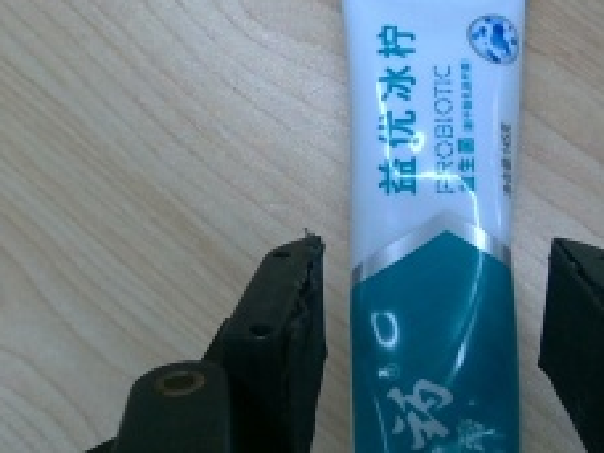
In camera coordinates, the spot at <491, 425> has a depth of 107 mm.
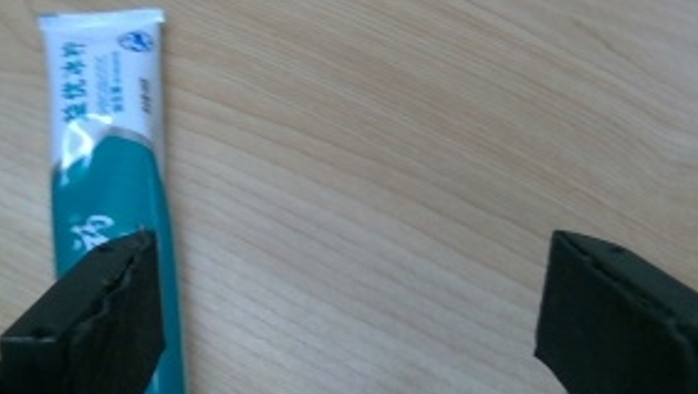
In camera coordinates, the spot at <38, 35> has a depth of 207 mm.
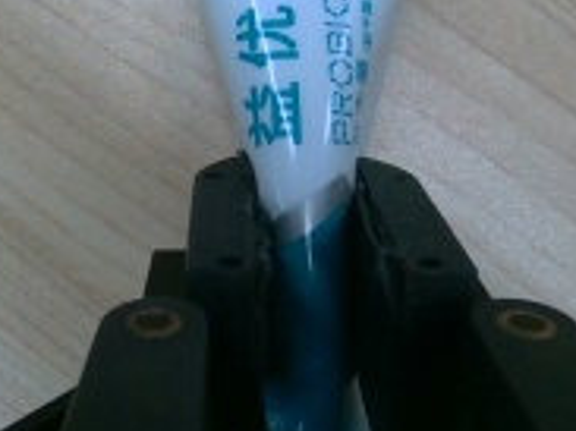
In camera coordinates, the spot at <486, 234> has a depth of 122 mm.
